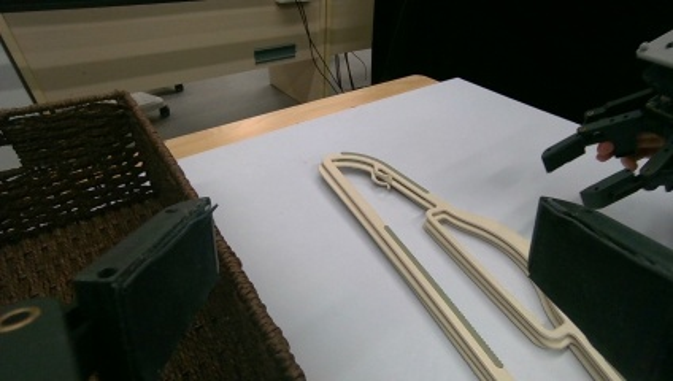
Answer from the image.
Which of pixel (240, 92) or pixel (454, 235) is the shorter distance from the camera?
Pixel (454, 235).
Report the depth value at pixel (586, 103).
0.93 m.
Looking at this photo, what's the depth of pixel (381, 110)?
0.58 m.
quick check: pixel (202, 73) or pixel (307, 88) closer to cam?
Pixel (202, 73).
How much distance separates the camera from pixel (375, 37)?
1.54 m.
